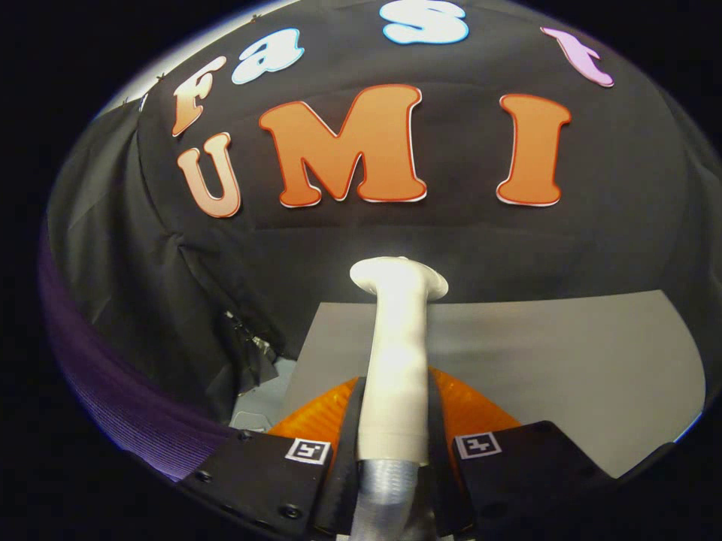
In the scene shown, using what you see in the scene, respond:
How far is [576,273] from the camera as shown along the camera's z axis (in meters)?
0.508

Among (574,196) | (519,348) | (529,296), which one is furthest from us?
(529,296)

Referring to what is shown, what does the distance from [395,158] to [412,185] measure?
0.259 ft

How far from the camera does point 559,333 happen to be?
0.181 m

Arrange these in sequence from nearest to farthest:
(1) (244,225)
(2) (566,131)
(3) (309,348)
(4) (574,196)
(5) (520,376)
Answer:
1. (5) (520,376)
2. (3) (309,348)
3. (2) (566,131)
4. (4) (574,196)
5. (1) (244,225)

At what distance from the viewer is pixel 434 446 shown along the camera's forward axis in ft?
0.200

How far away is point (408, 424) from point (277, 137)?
2.032 ft

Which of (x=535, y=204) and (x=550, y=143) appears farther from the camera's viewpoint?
(x=535, y=204)

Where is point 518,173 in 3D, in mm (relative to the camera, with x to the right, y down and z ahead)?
(331, -251, 415)

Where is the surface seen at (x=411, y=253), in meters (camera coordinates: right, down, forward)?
(0.126, -0.050, 0.617)

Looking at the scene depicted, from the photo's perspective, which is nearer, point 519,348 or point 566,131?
point 519,348

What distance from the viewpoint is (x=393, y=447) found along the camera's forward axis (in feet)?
0.220

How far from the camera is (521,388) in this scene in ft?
0.486

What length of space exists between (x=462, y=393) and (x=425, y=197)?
1.616ft

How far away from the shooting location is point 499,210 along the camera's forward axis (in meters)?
0.484

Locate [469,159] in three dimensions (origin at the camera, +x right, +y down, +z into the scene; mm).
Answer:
(217, -272, 431)

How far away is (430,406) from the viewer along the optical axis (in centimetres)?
9.1

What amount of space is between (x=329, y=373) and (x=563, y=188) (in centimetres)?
61.6

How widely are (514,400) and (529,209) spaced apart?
1.659 ft

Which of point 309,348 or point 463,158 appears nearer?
point 309,348

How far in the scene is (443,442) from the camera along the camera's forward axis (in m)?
0.062

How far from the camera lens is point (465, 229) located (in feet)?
1.768

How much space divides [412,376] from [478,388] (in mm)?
100
